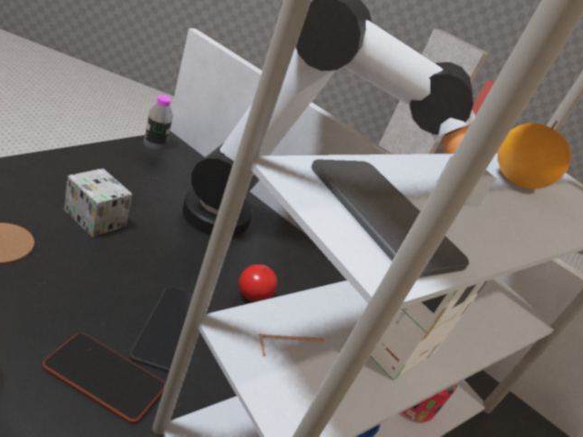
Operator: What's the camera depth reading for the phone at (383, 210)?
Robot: Roughly 16.0 in
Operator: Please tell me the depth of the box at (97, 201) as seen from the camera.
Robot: Roughly 33.0 in
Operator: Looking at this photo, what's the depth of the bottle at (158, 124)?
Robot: Roughly 45.1 in
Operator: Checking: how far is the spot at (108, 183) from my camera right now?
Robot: Roughly 35.1 in
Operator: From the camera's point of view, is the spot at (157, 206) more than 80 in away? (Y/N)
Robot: N
